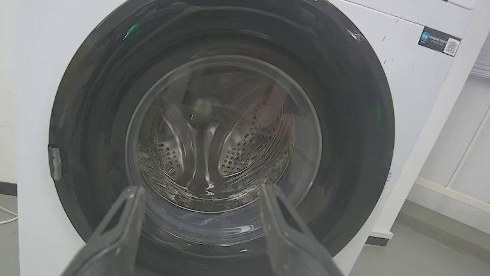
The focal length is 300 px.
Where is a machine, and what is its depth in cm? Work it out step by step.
Pixel: (218, 82)
Edges: (18, 163), (403, 163)
Size in the image = 403 - 18 = 385 px
Physical size ≈ 59.9 cm
Distance from the camera = focal length · physical size / size in the image = 300 · 59.9 / 385 = 46.7 cm
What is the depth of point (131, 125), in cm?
43.2
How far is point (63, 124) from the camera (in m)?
0.387
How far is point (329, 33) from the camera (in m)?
0.359
